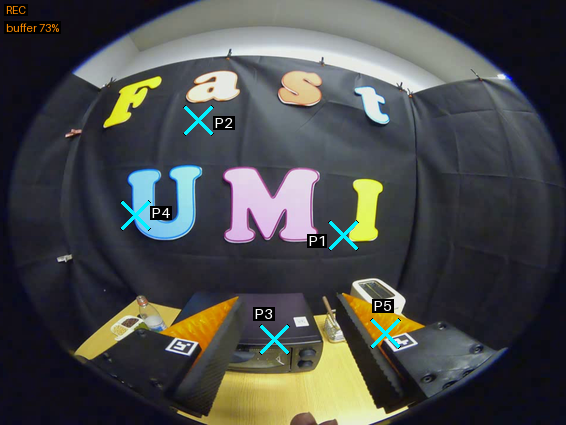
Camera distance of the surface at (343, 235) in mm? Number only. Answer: 814
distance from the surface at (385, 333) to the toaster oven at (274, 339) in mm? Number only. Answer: 330
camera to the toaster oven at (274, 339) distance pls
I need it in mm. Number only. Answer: 308
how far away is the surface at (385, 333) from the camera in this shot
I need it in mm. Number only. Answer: 72
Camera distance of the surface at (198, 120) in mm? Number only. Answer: 674
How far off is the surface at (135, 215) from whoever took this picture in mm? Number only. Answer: 674
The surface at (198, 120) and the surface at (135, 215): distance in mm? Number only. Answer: 542
